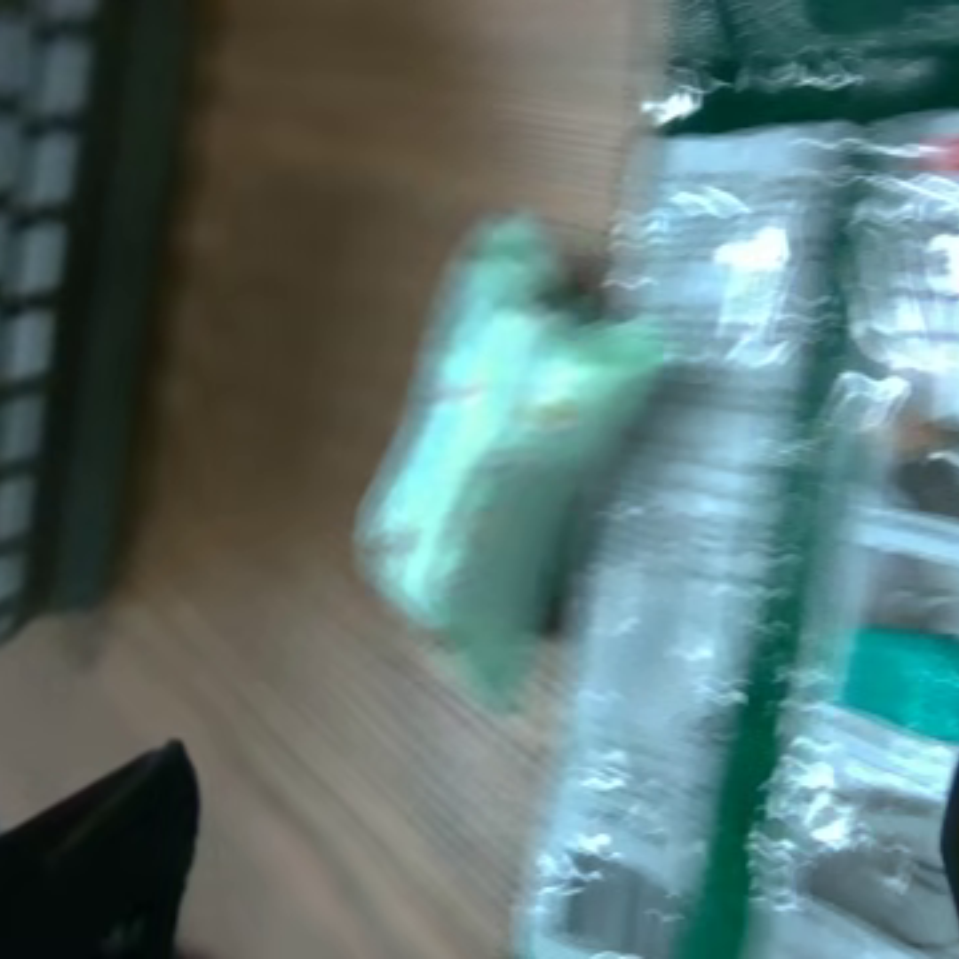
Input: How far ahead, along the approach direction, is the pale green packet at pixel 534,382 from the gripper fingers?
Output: 0.129 m
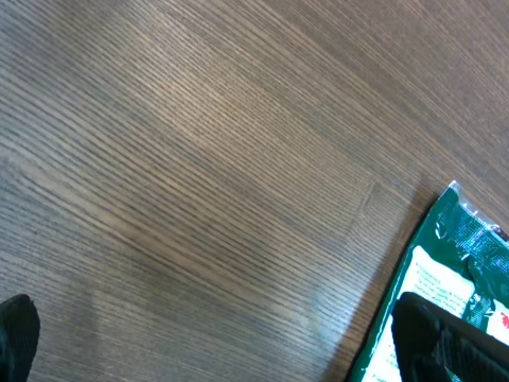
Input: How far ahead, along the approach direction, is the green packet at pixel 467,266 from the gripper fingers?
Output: 0.108 m
